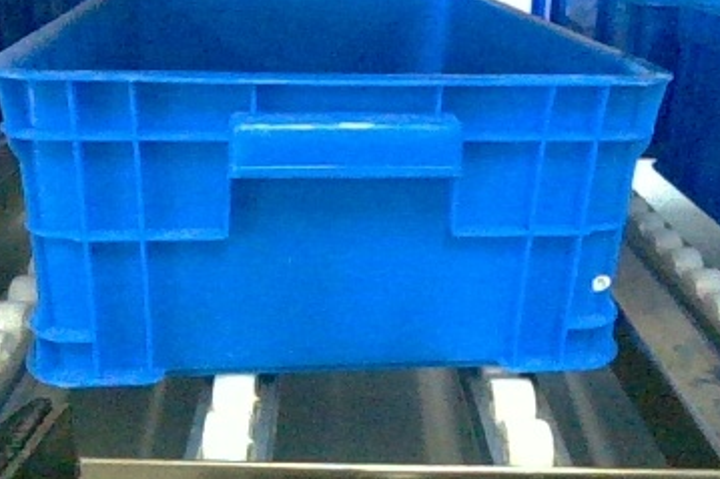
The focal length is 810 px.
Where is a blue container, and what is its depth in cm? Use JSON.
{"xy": [345, 173], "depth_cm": 36.2}
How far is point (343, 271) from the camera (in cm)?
40.3
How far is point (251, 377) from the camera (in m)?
0.43
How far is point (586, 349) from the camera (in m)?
0.44
